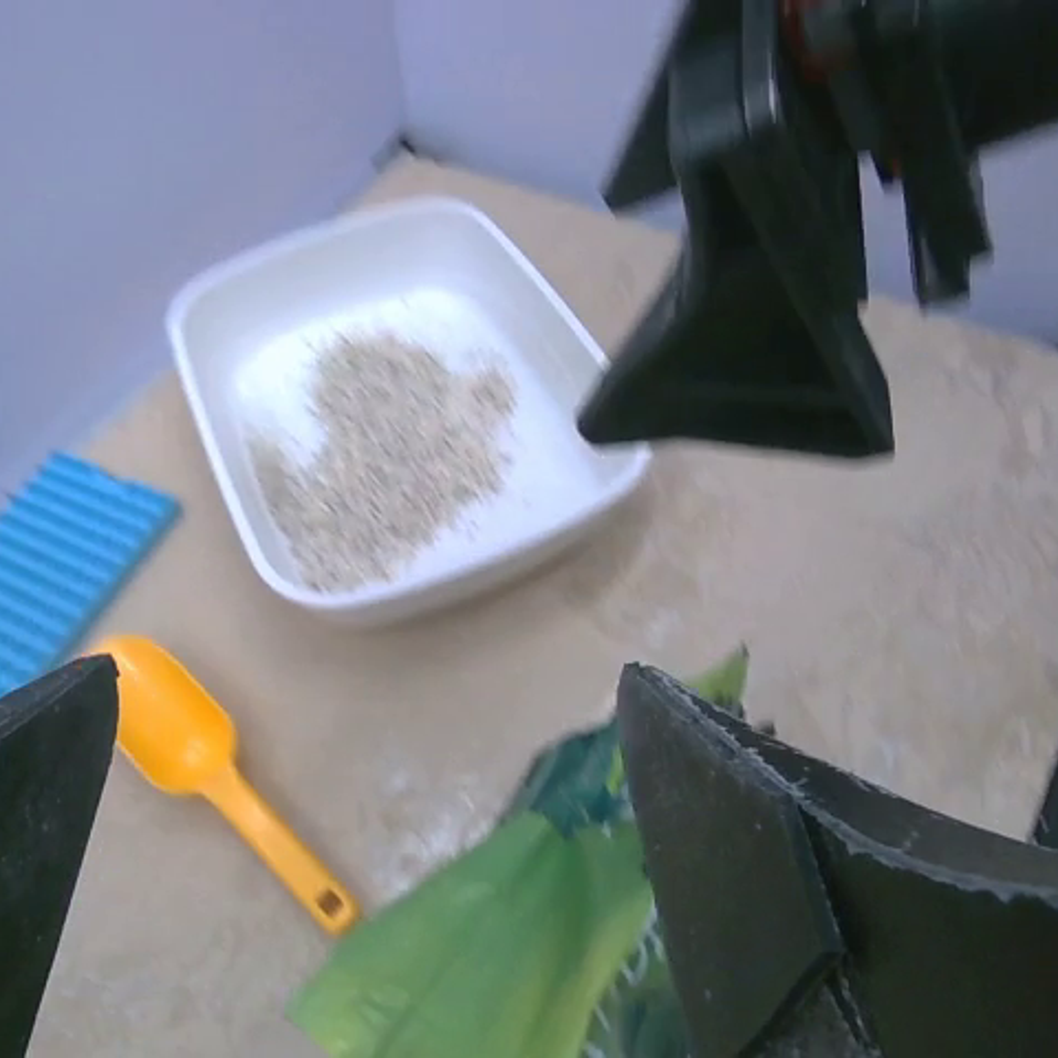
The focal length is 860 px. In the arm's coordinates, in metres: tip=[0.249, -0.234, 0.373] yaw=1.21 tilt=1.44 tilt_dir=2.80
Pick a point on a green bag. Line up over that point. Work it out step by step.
Green bag: at (523, 953)
Where the gripper would land: (467, 910)
Error right in the picture ≈ 0.019 m
Error up in the picture ≈ -0.017 m
Picture right, in the arm's axes = (cos(yaw), sin(yaw)) = (cos(1.21), sin(1.21)) = (0.353, 0.936)
Picture up, in the arm's axes = (-sin(yaw), cos(yaw)) = (-0.936, 0.353)
Move = error right × picture right + error up × picture up = 0.019 × (0.353, 0.936) + (-0.017) × (-0.936, 0.353) = (0.023, 0.012) m
New position = tip + move = (0.249, -0.234) + (0.023, 0.012) = (0.272, -0.222) m
Distance to move = √(0.023² + 0.012²) = 0.026 m
Lined up before the move (within 0.02 m)? 0.026 ≥ 0.02, so no
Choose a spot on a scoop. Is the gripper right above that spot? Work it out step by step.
Scoop: at (175, 737)
Where the gripper would land: (467, 910)
Error right in the picture ≈ -0.179 m
Error up in the picture ≈ 0.124 m
Picture right, in the arm's axes = (cos(yaw), sin(yaw)) = (cos(1.21), sin(1.21)) = (0.353, 0.936)
Picture up, in the arm's axes = (-sin(yaw), cos(yaw)) = (-0.936, 0.353)
Move = error right × picture right + error up × picture up = -0.179 × (0.353, 0.936) + 0.124 × (-0.936, 0.353) = (-0.179, -0.124) m
New position = tip + move = (0.249, -0.234) + (-0.179, -0.124) = (0.070, -0.358) m
Distance to move = √((-0.179)² + (-0.124)²) = 0.218 m
Lined up (within 0.02 m)? 0.218 ≥ 0.02, so no
